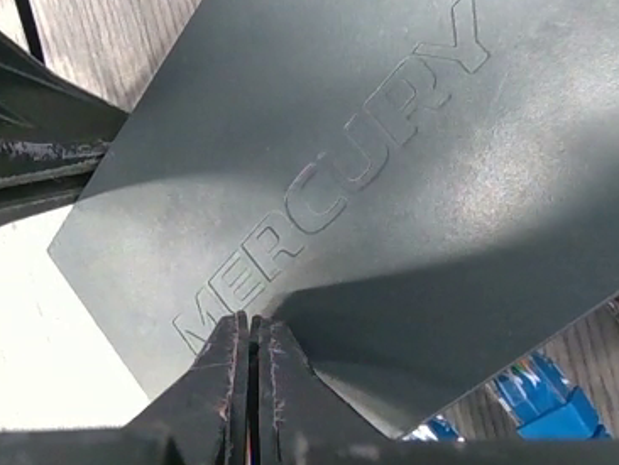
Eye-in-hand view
Estimate the distance that separates pixel (496, 340) and pixel (252, 7). (in centimeters)
roughly 8.1 cm

What depth would a depth sensor at the camera report for pixel (252, 7) in centimeters?
roughly 13.7 cm

What's the depth to pixel (503, 379) in centimeters?
roughly 12.3 cm

